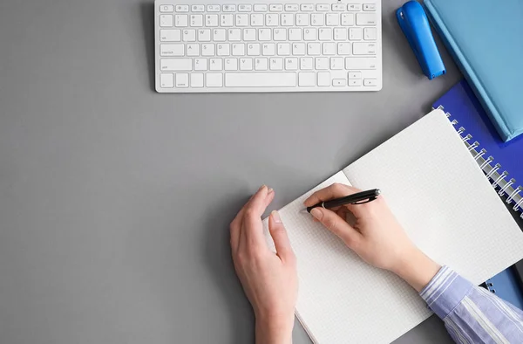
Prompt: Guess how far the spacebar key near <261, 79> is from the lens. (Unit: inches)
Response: Looks like 43.2 inches.

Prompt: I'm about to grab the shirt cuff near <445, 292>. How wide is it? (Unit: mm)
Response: Around 54 millimetres across.

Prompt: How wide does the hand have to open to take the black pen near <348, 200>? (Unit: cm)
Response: It measures about 1.0 centimetres.

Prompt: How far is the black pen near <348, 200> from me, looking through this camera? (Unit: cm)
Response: Close to 101.9 centimetres.

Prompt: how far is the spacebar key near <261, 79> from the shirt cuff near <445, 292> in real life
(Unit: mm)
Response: Roughly 355 millimetres.

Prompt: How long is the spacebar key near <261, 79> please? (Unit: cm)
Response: 9.1 centimetres.

